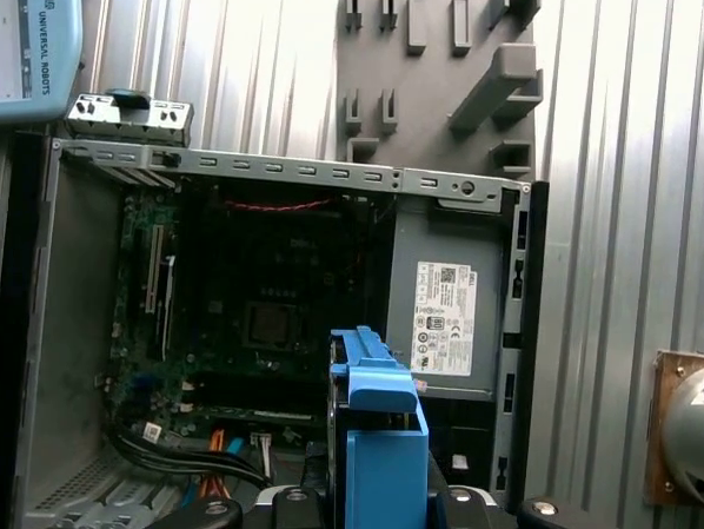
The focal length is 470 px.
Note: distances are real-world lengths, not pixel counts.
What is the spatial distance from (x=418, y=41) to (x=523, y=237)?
265 millimetres

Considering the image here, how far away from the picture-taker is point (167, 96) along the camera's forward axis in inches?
18.90

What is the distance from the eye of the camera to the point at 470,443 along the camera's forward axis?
324mm

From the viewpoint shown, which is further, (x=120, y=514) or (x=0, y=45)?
(x=0, y=45)

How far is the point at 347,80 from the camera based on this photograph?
484mm

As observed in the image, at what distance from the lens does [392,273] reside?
0.325 m

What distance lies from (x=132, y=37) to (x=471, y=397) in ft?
1.578

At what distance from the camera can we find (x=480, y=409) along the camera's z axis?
32.5cm

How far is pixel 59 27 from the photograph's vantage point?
0.437 metres

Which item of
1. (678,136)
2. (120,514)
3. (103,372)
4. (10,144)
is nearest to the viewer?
(120,514)

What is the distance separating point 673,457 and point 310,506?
514mm

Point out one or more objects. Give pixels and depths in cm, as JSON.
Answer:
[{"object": "white sticker", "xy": [442, 319], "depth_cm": 32.6}]

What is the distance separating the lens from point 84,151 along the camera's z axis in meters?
0.308

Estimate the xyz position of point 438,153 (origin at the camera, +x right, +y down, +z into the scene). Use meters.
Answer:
(0.089, -0.114, 0.485)

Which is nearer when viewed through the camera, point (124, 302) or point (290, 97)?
point (124, 302)

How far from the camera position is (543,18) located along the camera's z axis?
506 millimetres

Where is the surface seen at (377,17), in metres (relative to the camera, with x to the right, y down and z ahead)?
(0.026, -0.257, 0.487)

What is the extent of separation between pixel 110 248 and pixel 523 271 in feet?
1.213
